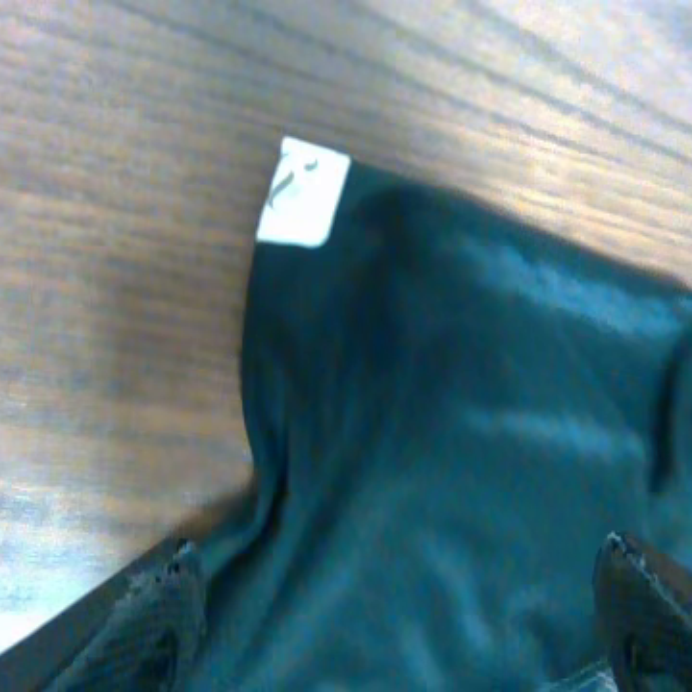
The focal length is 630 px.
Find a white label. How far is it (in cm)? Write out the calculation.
Position in the image: (312, 170)
Opposite edges: (290, 243), (317, 147)
Size in the image = sqrt((317 - 290)**2 + (243 - 147)**2) = 100 px
Real size ~ 3.0 cm
Depth = focal length * real size / size in the image = 630 * 3.0 / 100 = 18.9 cm
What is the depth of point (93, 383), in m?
0.154
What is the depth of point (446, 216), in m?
0.190
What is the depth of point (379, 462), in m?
0.174
